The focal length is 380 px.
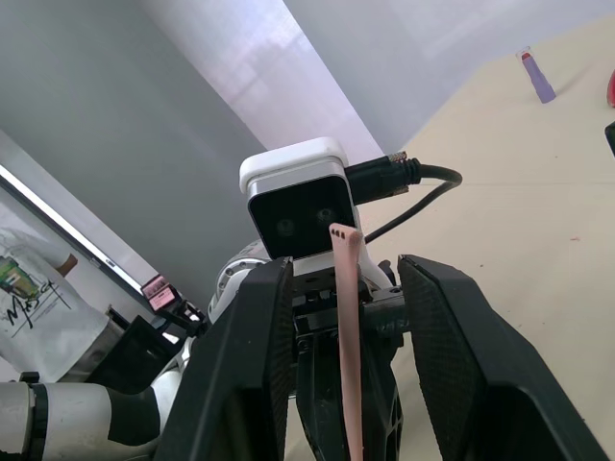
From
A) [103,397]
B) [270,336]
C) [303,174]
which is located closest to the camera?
[270,336]

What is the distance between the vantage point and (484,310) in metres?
0.07

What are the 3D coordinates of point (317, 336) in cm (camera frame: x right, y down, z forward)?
(0.5, 4.5, 16.0)

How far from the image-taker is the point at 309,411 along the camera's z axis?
0.13 metres

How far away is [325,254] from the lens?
17.0 cm

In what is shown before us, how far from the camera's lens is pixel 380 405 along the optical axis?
0.391 ft

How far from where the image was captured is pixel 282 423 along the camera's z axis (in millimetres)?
68

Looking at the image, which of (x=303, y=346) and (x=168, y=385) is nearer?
(x=303, y=346)

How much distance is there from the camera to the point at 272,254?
0.17 metres

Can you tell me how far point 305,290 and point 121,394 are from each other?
0.883 ft

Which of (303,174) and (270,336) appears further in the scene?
(303,174)

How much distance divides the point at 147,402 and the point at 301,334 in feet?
0.82

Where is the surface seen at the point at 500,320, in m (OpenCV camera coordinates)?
(0.034, 0.016, 0.066)

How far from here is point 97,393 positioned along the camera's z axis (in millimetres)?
327

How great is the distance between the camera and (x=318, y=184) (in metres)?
0.15

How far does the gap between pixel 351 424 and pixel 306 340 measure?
5.9 centimetres

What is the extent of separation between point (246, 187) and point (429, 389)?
10.5 centimetres

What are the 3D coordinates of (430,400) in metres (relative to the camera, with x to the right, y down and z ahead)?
(0.026, 0.036, 0.080)

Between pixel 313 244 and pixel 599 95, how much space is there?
0.47m

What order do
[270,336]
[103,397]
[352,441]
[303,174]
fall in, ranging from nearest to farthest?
[270,336], [352,441], [303,174], [103,397]

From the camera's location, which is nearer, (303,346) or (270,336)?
(270,336)

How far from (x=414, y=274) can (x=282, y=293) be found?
0.03m

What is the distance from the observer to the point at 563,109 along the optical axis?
1.549ft
